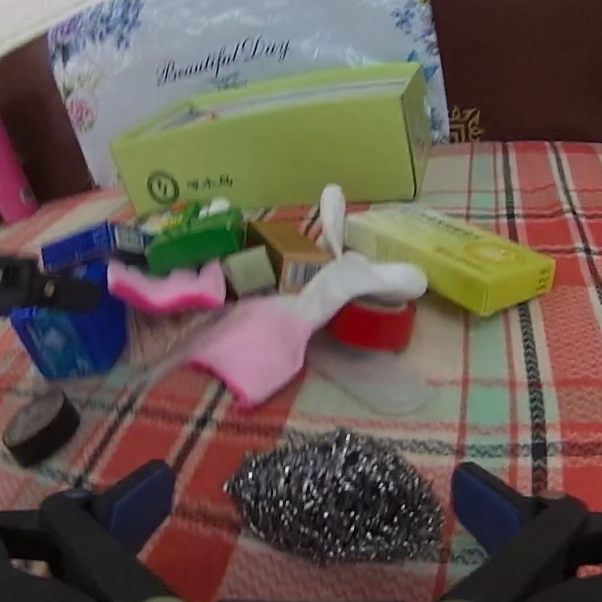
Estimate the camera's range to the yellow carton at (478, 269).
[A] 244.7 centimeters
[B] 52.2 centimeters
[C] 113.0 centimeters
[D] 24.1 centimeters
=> [D] 24.1 centimeters
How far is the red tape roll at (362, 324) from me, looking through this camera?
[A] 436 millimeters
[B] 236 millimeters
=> [B] 236 millimeters
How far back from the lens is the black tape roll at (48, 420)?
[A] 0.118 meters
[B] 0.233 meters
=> [B] 0.233 meters
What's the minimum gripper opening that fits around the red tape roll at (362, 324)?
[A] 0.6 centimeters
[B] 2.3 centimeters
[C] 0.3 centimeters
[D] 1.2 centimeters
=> [B] 2.3 centimeters
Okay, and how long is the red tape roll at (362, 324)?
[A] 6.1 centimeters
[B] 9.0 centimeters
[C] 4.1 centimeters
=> [C] 4.1 centimeters
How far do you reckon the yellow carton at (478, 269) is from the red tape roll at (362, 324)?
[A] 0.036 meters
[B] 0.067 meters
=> [B] 0.067 meters
